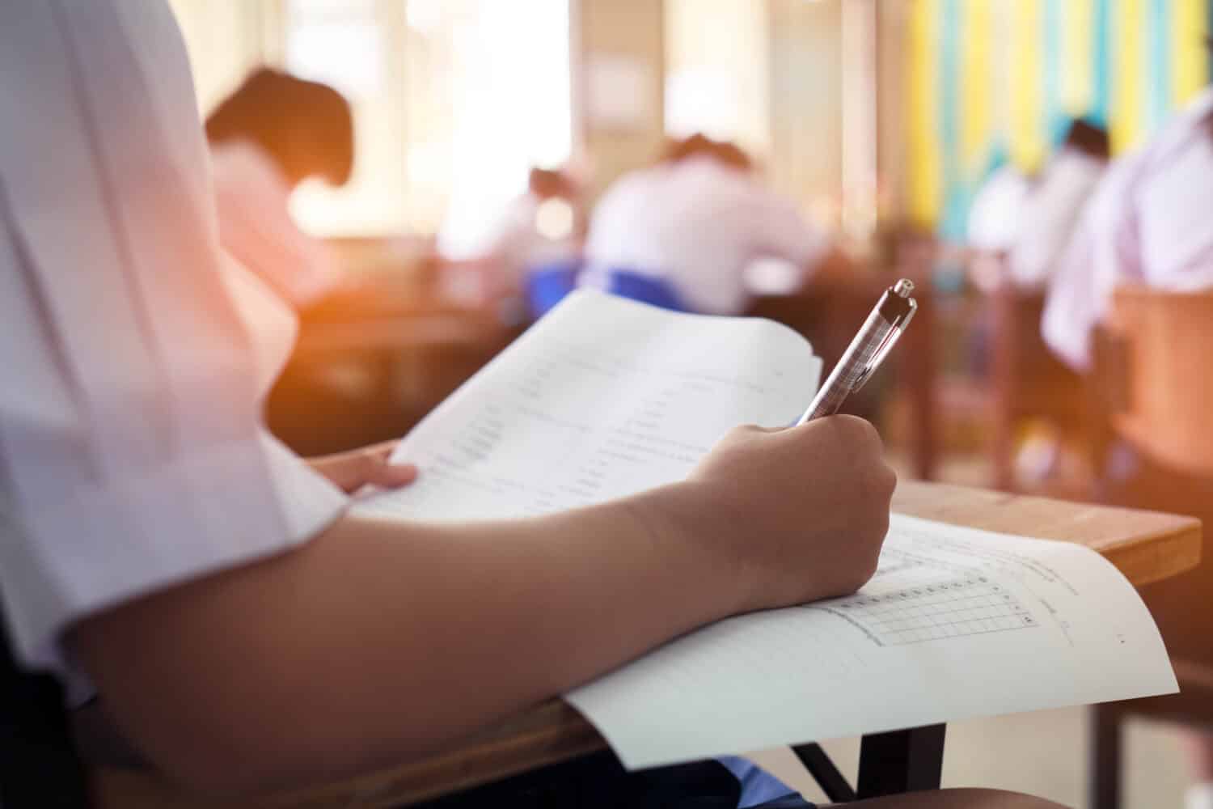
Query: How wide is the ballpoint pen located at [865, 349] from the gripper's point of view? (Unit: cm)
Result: 1.2 centimetres
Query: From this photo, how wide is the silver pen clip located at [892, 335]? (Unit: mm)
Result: 4 millimetres
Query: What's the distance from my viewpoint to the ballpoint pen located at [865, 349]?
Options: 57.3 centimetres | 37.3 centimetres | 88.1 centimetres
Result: 57.3 centimetres
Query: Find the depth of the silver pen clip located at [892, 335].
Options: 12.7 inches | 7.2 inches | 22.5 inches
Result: 22.5 inches
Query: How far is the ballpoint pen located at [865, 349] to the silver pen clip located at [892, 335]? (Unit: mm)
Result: 10 millimetres
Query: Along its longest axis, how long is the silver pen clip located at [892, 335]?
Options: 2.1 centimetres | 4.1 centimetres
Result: 4.1 centimetres
